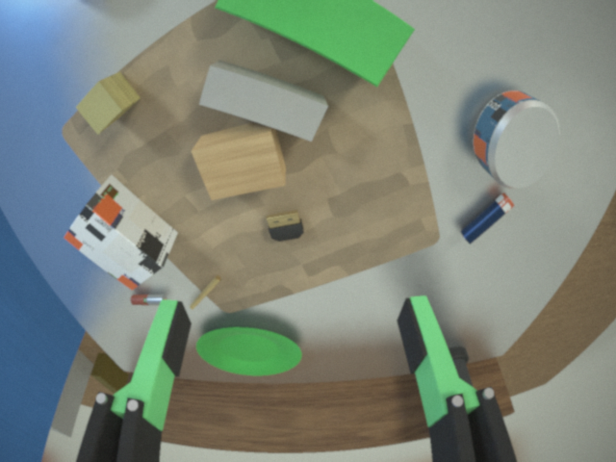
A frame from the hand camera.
Depth of the plug located at column 285, row 225 from the viewer? 27.6 centimetres
The spot at pixel column 312, row 334 or the block located at column 240, row 160, which one's closer? The block located at column 240, row 160
Depth of the spot at pixel column 538, row 122 from the viewer? 18.7 centimetres
Distance of the plug located at column 285, row 225 relative to the spot at pixel column 503, row 235? 25.9 centimetres
Next, the distance between the can located at column 516, row 139 and the box located at column 121, row 235. 33.6 centimetres
Looking at this photo, is the spot at pixel column 186, row 213 or the can located at column 516, row 139 farther from where the picture was taken? The spot at pixel column 186, row 213
